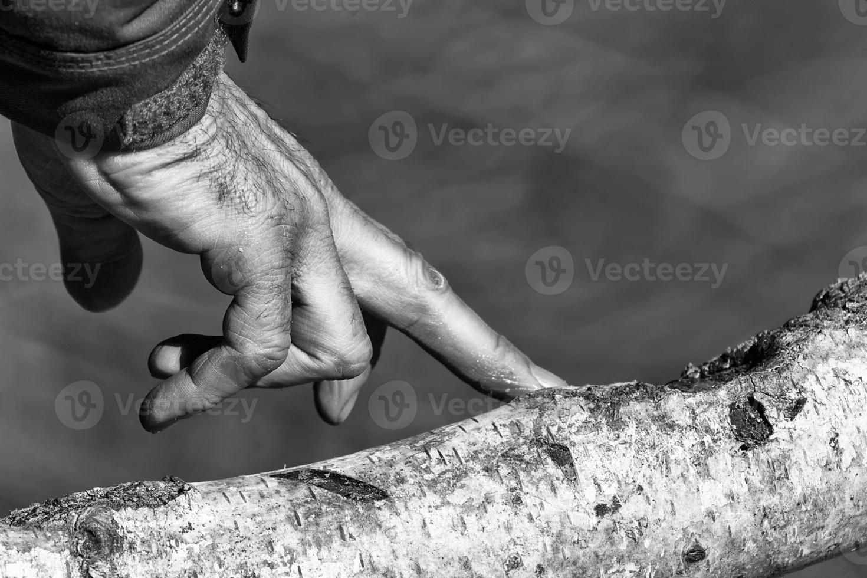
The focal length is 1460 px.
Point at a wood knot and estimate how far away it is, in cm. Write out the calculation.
Location: (96, 533)
Edge pixels: (93, 560), (99, 504)
Size in pixels = sqrt((99 - 93)**2 + (560 - 504)**2) = 56 px
Real size ~ 1.8 cm
Depth = focal length * real size / size in pixels = 1460 * 1.8 / 56 = 46.9 cm
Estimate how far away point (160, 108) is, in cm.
55.4
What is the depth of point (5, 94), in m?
0.535
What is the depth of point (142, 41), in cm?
52.0
